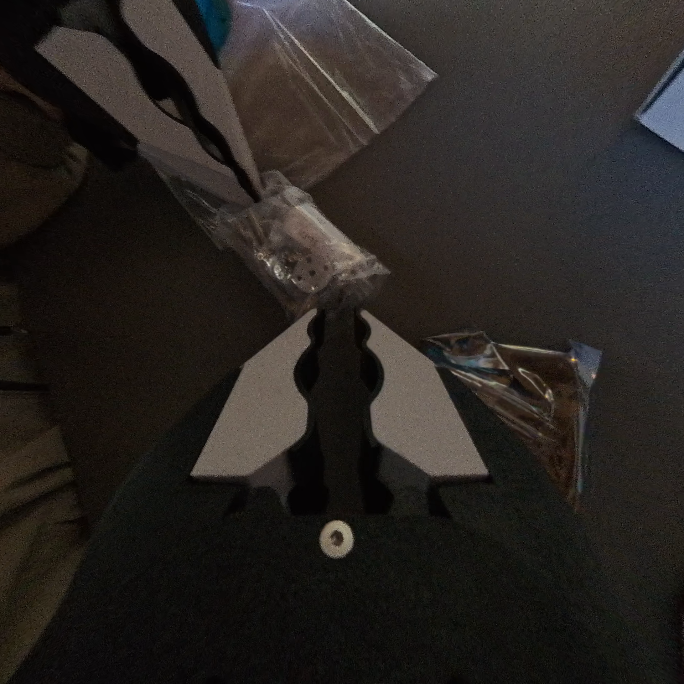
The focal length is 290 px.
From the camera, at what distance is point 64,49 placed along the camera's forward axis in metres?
0.119

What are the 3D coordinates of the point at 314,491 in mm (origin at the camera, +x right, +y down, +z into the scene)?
(-15, 83, 158)

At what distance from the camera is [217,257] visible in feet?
0.635

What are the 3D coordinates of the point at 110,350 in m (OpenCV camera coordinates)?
(-0.164, 0.006, 0.204)

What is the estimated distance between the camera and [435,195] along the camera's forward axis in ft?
0.540

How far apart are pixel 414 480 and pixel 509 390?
3.46 inches

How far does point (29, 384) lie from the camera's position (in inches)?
8.30

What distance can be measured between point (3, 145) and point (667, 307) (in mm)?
388

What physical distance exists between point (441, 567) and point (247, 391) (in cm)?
6.3

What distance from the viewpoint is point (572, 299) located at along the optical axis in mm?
142

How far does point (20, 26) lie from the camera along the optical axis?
0.370 feet

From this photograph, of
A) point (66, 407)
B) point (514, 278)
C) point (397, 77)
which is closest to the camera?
point (514, 278)

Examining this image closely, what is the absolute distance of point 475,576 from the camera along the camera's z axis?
0.149 ft

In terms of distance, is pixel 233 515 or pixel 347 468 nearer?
pixel 233 515

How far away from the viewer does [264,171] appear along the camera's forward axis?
19.2cm

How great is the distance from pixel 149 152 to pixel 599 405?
0.814 ft

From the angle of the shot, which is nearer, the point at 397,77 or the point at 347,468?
the point at 347,468
